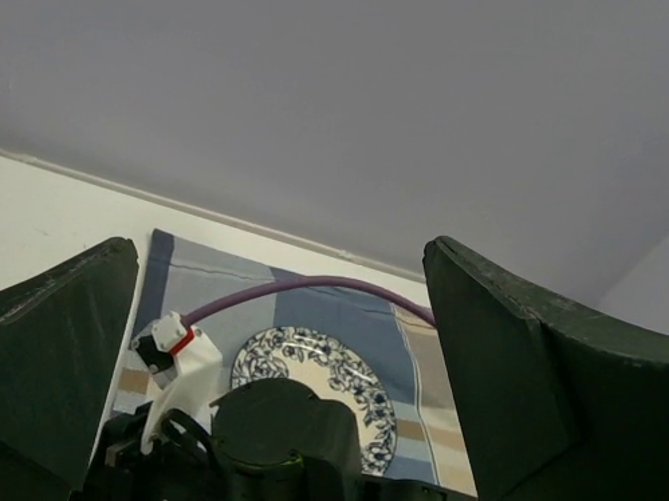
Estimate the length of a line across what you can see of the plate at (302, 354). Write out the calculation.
Actual span ≈ 21.3 cm
Opposite edges: (249, 340), (396, 436)
Span in pixels = √((396 − 249)² + (436 − 340)²) = 176 px
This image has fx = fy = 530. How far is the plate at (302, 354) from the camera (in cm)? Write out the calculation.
Depth = focal length × actual span / span in pixels = 530 × 21.3 / 176 = 64.1 cm
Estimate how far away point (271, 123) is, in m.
0.798
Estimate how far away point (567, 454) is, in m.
0.073
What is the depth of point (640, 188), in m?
0.913
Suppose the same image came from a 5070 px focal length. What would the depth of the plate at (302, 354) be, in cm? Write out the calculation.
Depth = focal length × actual span / span in pixels = 5070 × 21.3 / 176 = 613.6 cm
